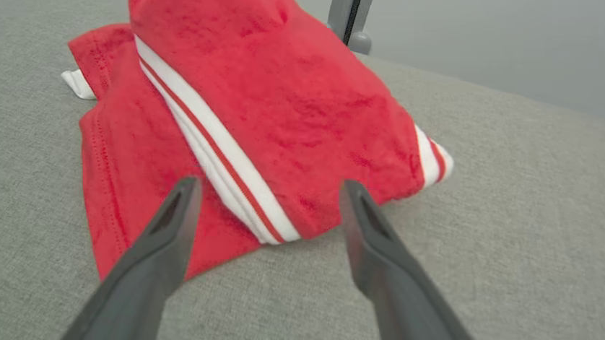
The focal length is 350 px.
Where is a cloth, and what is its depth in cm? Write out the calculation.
Position in the image: (228, 81)
Opposite edges: (98, 266), (330, 31)
Span in pixels = sqrt((330 - 98)^2 + (266 - 31)^2) = 330 px
Real span: about 17.5 cm
Distance = focal length * real span / span in pixels = 350 * 17.5 / 330 = 18.6 cm
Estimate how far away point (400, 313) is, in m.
0.070
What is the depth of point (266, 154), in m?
0.177
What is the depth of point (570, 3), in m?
0.487
